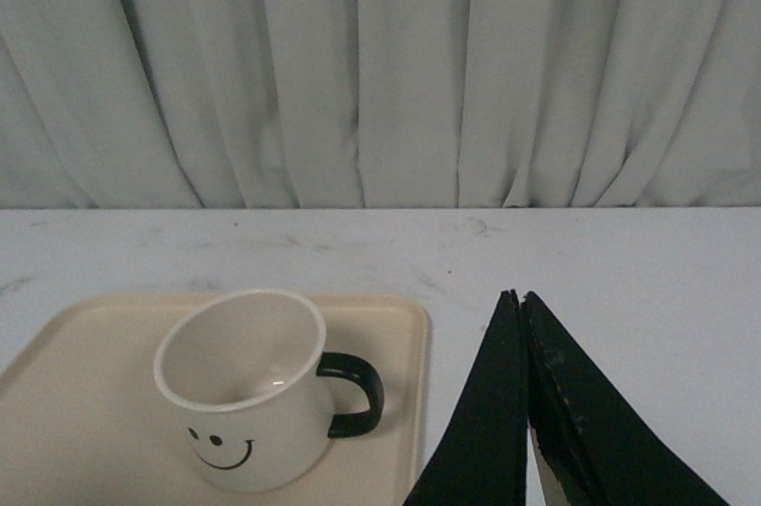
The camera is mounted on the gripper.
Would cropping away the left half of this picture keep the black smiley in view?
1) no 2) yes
1
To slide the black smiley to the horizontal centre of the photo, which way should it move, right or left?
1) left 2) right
2
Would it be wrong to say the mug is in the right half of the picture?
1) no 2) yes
2
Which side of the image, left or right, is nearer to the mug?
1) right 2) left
2
